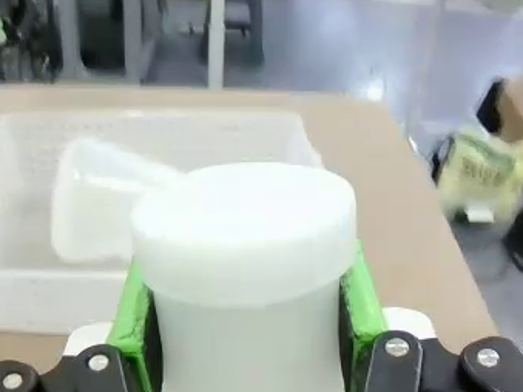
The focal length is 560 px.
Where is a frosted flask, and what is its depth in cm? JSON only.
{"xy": [246, 247], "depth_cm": 11.4}
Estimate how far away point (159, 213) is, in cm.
13.0
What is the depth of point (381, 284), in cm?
45.0
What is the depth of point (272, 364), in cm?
12.1
